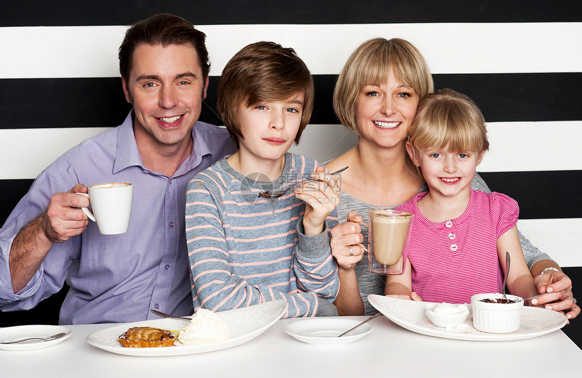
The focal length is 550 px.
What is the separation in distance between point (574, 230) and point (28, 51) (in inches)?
101

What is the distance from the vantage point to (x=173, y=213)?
199 cm

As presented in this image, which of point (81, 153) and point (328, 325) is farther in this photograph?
point (81, 153)

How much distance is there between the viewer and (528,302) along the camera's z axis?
157 centimetres

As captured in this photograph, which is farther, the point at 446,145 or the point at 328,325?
the point at 446,145

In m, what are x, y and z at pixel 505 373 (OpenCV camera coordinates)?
(0.42, 0.36, 1.07)

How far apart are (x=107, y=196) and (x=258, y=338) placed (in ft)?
1.63

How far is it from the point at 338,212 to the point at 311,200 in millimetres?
530

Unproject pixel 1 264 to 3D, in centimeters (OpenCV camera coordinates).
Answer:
(-94, 25, 179)

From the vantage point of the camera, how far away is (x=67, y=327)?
136cm

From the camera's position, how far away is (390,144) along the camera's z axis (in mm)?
1954

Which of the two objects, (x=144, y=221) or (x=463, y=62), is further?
(x=463, y=62)

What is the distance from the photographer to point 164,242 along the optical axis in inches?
77.9

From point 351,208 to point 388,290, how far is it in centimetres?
38

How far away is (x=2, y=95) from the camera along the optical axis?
2354 mm

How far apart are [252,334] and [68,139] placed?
1.59 meters

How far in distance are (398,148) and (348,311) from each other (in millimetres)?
628

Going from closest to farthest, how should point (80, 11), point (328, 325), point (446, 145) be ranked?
point (328, 325) → point (446, 145) → point (80, 11)

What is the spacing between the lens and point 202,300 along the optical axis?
4.86 ft

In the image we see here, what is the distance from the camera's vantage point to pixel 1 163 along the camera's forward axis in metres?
2.38

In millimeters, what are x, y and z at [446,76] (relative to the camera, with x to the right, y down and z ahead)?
(705, -509, 2492)

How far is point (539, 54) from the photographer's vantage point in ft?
8.21

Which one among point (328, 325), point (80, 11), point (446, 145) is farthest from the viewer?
point (80, 11)
